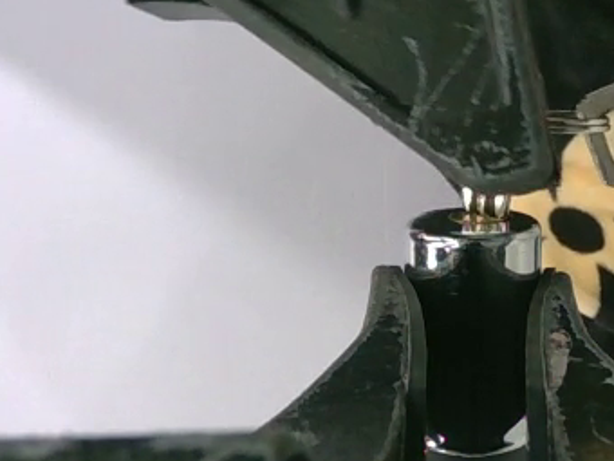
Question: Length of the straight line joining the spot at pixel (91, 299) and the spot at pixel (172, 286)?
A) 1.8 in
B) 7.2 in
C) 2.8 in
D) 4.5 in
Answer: C) 2.8 in

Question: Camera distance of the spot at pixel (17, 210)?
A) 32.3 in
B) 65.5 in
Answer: A) 32.3 in

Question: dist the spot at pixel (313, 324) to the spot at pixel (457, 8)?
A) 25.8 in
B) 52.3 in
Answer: A) 25.8 in

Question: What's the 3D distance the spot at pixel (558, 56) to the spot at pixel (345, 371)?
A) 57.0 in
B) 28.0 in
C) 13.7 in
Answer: C) 13.7 in

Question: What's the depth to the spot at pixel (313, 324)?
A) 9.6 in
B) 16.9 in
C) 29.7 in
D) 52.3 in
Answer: C) 29.7 in

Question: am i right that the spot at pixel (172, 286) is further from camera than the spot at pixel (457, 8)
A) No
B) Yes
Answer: B) Yes

